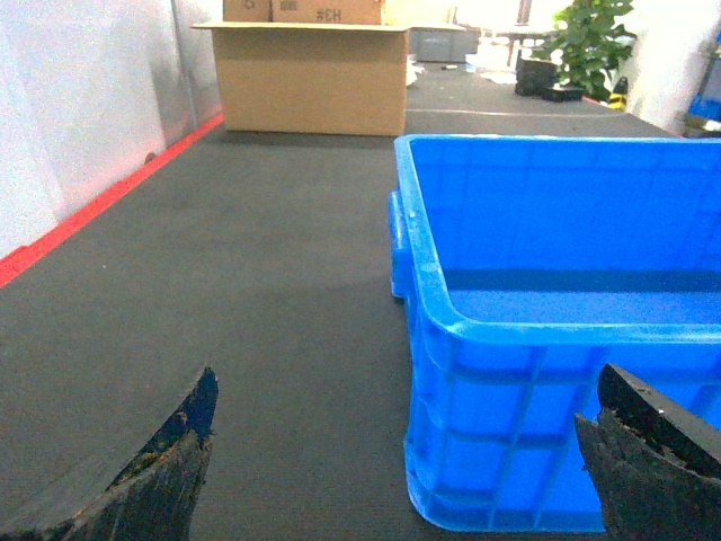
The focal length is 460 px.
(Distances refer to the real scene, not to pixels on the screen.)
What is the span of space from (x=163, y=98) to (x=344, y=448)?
1010mm

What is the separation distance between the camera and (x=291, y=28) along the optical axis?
3.305 ft

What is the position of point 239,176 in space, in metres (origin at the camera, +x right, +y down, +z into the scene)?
(-0.262, -0.209, 0.903)

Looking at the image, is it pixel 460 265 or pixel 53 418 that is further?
pixel 460 265

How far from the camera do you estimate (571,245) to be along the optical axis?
21.23 inches

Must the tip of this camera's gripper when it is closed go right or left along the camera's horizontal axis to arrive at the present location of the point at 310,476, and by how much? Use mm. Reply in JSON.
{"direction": "left", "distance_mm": 54}

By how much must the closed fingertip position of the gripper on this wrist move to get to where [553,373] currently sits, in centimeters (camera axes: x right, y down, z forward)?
(7.9, 2.2, 12.1)

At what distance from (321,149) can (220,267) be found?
568 mm

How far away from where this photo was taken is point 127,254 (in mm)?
620

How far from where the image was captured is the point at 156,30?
1012 mm

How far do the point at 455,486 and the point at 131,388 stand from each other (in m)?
0.29

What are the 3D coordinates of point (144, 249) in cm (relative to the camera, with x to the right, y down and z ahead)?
(-31.5, -4.5, 63.2)

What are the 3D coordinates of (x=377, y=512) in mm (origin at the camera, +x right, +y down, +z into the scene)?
(4, 156, 310)

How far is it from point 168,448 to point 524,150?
0.47 metres

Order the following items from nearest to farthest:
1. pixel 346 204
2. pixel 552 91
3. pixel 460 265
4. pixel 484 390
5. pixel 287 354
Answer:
1. pixel 484 390
2. pixel 287 354
3. pixel 460 265
4. pixel 346 204
5. pixel 552 91

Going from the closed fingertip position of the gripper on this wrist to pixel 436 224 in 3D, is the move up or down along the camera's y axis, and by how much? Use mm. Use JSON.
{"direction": "up", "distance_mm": 88}

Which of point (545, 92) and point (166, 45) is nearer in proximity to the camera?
point (166, 45)

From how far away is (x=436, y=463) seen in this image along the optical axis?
273mm

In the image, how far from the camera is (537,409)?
0.24m

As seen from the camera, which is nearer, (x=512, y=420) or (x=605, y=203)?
(x=512, y=420)

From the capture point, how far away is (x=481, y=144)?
47.3cm

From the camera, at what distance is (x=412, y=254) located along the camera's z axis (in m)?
0.27

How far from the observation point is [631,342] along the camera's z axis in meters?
0.20

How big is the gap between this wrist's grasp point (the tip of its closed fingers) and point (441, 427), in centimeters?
16.6

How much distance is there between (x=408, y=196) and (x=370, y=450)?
196mm

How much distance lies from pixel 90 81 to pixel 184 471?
925 millimetres

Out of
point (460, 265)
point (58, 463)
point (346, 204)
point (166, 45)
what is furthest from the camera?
point (166, 45)
